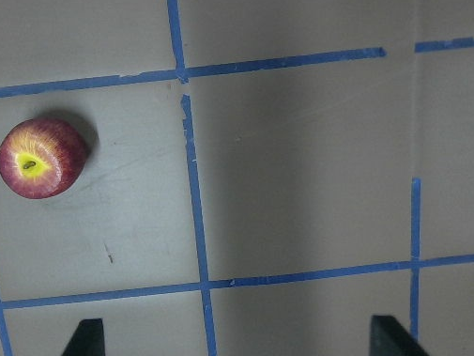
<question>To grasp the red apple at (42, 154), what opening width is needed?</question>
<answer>It's about 83 mm across.</answer>
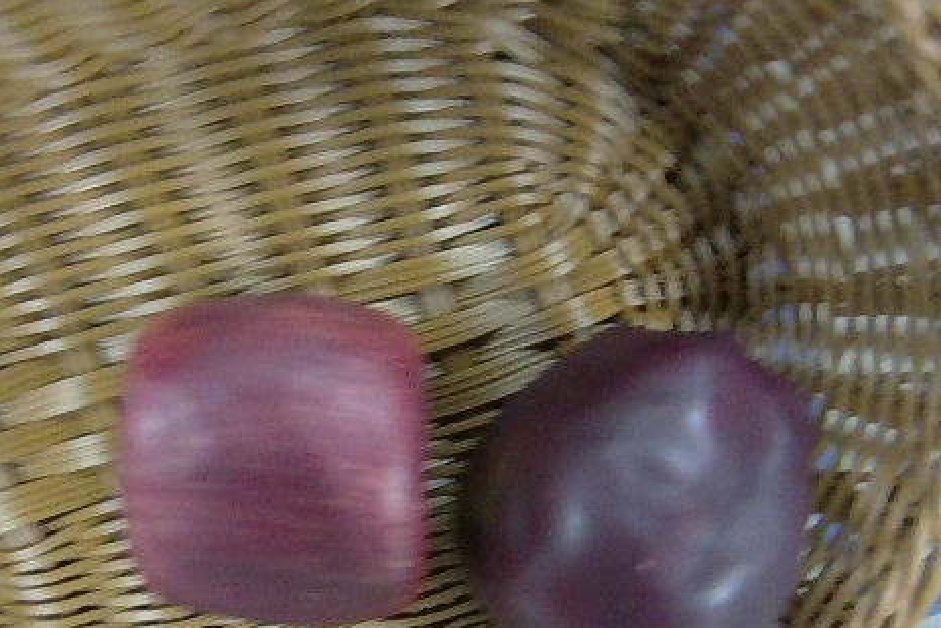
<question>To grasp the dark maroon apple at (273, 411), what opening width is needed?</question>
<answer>It's about 61 mm across.</answer>
